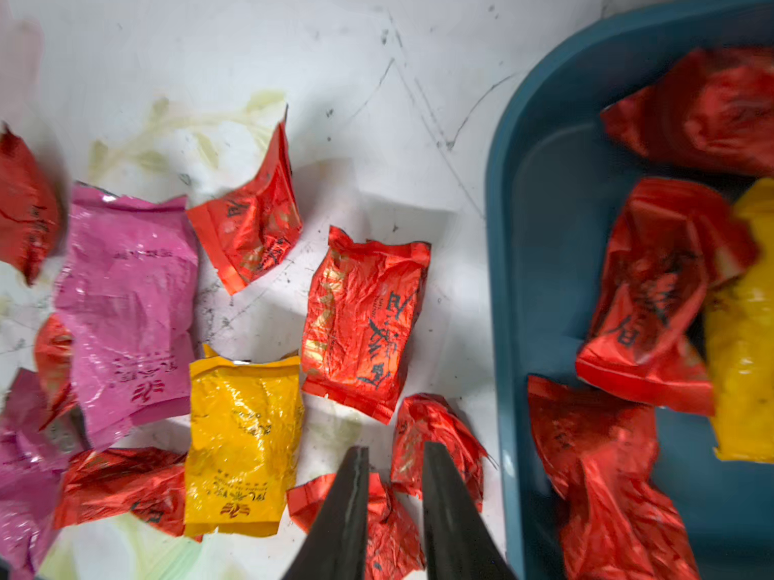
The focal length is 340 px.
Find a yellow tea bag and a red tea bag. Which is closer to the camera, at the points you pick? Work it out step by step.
Yellow tea bag: at (246, 398), depth ≈ 18.1 cm
Red tea bag: at (679, 246), depth ≈ 13.9 cm
Compare the depths: 13.9 < 18.1
Closer: red tea bag
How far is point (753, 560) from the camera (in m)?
0.17
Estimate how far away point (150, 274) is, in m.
0.20
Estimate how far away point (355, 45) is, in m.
0.19
